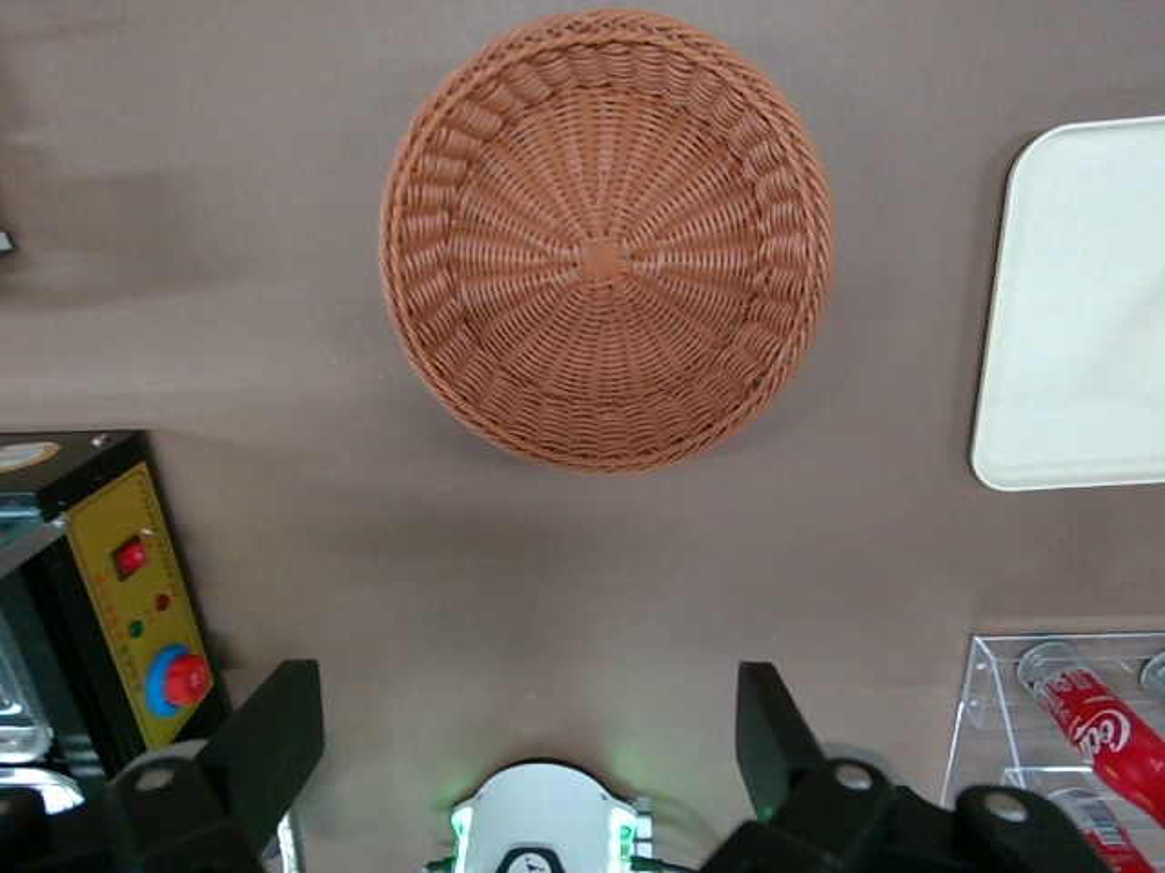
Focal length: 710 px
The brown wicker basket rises 5.9 centimetres from the table.
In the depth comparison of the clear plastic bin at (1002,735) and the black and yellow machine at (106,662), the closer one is the black and yellow machine.
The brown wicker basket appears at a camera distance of 48.9 centimetres.
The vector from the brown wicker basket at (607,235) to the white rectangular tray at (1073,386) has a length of 37.0 centimetres.
